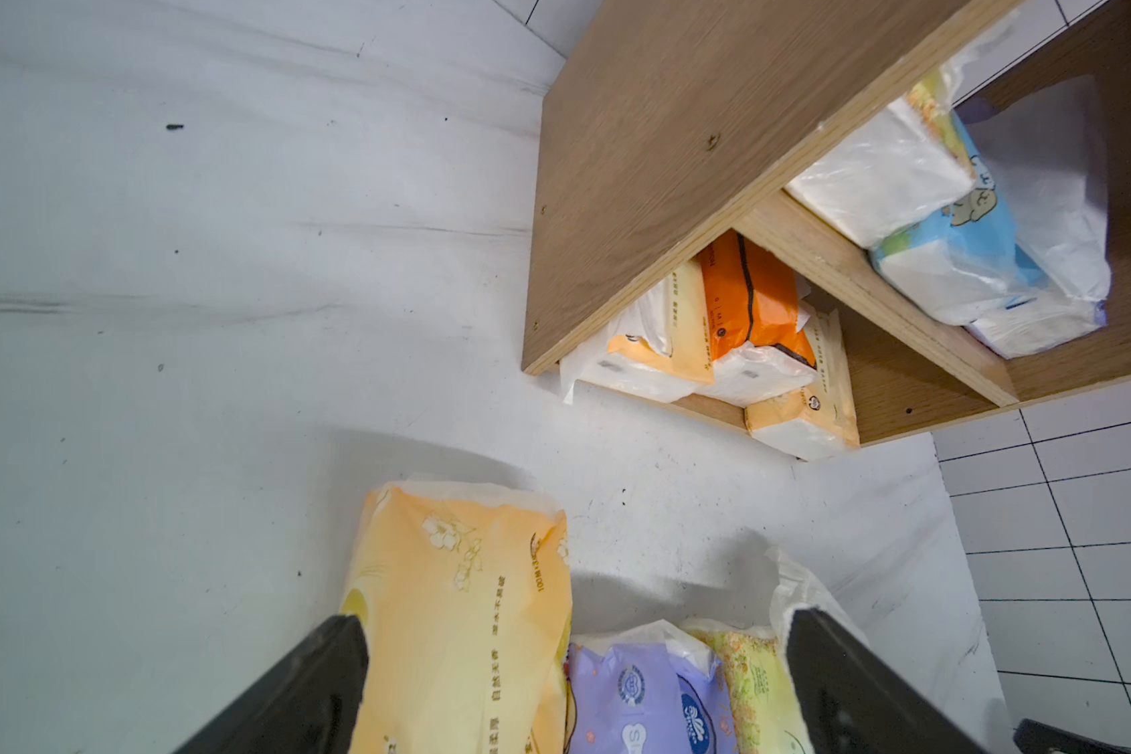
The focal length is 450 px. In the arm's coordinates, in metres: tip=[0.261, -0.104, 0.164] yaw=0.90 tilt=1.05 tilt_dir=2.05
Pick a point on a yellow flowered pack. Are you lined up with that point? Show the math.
Yellow flowered pack: at (459, 597)
Spot straight below the gripper: (401, 617)
Offset right in the image ≈ 0.023 m
Offset up in the image ≈ 0.007 m
Image right, in the arm's axes = (cos(yaw), sin(yaw)) = (cos(0.90), sin(0.90)) = (0.622, 0.783)
Image up, in the arm's axes = (-sin(yaw), cos(yaw)) = (-0.783, 0.622)
Move = offset right × image right + offset up × image up = 0.023 × (0.622, 0.783) + 0.007 × (-0.783, 0.622) = (0.009, 0.022) m
Goal = tip + move = (0.261, -0.104) + (0.009, 0.022) = (0.270, -0.082) m
Distance to move = √(0.009² + 0.022²) = 0.024 m
Lined up (within 0.02 m)? 0.024 ≥ 0.02, so no
